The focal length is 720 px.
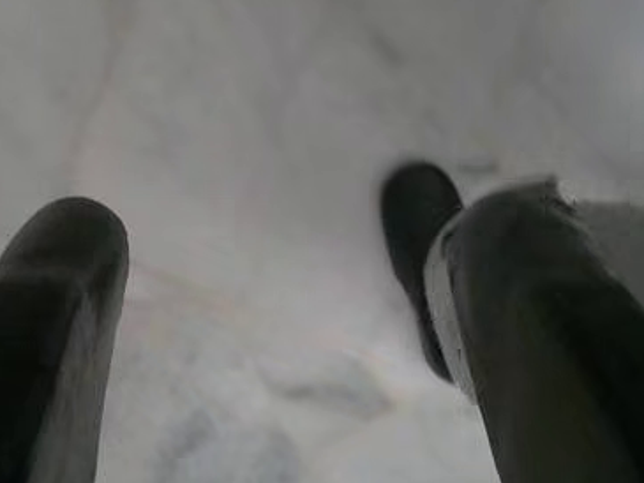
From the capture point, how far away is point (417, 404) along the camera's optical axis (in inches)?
25.54

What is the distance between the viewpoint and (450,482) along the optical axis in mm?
665

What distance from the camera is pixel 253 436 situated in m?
0.657

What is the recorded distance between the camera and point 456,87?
592mm

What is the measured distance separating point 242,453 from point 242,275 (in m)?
0.168

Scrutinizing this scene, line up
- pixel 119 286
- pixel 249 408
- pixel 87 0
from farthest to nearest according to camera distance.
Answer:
pixel 249 408, pixel 87 0, pixel 119 286

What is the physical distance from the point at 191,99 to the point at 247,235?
12.6 cm

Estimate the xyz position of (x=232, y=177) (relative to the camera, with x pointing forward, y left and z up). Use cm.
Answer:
(60.8, 7.8, 5.5)

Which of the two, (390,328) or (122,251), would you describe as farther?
(390,328)

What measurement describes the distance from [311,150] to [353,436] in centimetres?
25.8

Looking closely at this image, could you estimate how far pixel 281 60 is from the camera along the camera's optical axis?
58.8 centimetres

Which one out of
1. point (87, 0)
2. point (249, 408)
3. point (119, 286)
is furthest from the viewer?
point (249, 408)

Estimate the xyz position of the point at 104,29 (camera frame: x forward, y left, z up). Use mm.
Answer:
(586, 184, 181)

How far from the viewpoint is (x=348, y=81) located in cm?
59.1

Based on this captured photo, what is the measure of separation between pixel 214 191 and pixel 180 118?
6.8 cm

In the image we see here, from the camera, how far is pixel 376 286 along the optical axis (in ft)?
2.054

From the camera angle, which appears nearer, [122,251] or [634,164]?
[122,251]

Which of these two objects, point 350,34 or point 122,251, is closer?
point 122,251

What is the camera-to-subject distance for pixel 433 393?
647 millimetres

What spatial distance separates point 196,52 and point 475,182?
0.839 feet

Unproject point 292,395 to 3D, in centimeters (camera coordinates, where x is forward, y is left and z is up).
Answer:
(64.8, 2.8, -13.7)

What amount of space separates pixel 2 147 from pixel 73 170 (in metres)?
0.069

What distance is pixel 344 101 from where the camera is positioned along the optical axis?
0.594 m
